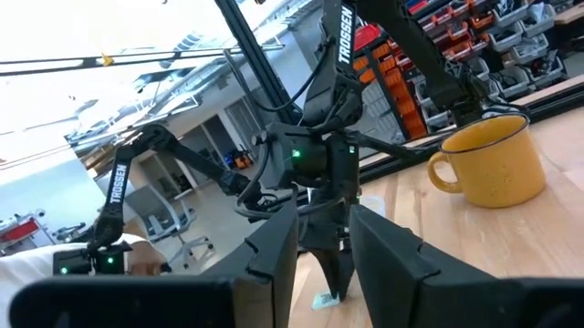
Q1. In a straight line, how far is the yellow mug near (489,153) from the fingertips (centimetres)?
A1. Around 34.6 cm.

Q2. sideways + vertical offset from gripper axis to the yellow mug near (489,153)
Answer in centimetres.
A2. Right: 23.1 cm / down: 5.6 cm.

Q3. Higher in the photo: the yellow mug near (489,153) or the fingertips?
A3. The yellow mug near (489,153).

